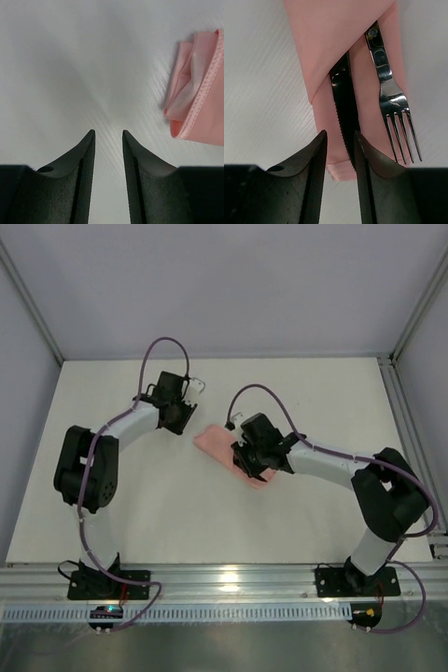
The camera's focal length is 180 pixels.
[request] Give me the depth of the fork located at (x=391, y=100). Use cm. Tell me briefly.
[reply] Its depth is about 15.8 cm.
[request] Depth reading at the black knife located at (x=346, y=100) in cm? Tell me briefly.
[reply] It's 15.9 cm away.
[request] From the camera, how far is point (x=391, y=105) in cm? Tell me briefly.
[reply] Looks like 15.9 cm.
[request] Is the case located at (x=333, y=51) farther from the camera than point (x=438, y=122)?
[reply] nope
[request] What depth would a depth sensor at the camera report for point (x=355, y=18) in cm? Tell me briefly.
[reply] Approximately 13.2 cm.
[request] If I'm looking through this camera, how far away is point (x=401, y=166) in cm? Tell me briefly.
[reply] I'd say 7.5 cm.
